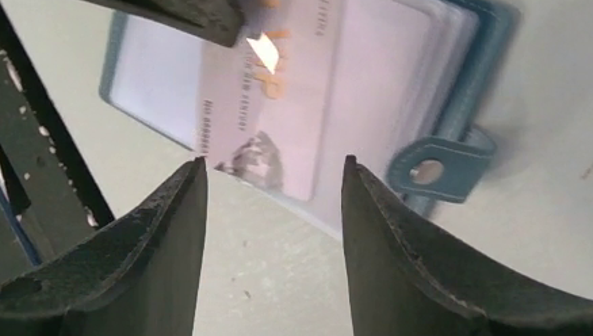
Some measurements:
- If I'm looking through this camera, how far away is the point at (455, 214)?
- about 21.5 cm
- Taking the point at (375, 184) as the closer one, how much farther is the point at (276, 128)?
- about 9.4 cm
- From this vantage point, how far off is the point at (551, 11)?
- about 17.9 cm
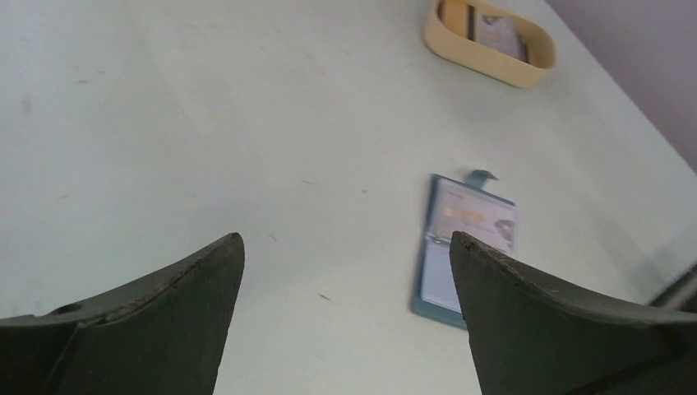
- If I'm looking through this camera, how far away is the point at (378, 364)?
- about 30.0 cm
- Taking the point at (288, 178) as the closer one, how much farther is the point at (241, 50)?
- about 5.5 cm
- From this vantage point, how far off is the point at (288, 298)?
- about 30.3 cm
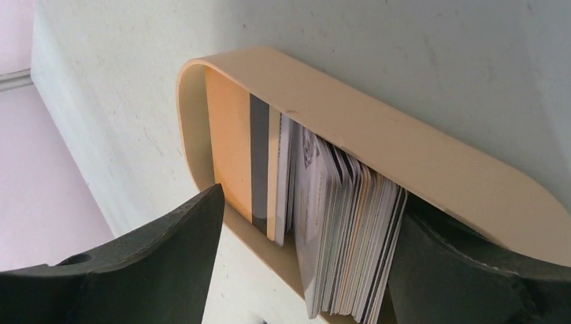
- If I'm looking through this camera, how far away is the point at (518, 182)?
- about 10.6 cm
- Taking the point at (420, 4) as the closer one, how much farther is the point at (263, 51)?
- about 4.8 cm
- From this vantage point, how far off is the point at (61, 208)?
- about 86.2 cm
